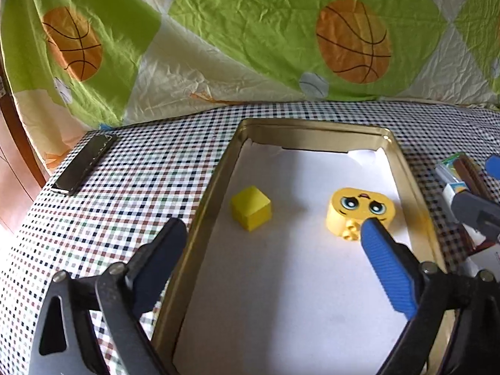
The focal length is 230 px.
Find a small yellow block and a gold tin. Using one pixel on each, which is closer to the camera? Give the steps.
Small yellow block: pixel (251, 205), depth ≈ 20.5 cm
Gold tin: pixel (286, 132), depth ≈ 30.1 cm
Depths: 20.5 < 30.1
Answer: small yellow block
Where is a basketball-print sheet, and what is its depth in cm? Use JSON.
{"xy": [129, 10], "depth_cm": 26.7}
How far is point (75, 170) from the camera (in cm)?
28.5
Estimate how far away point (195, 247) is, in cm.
16.9
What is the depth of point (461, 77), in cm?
38.9
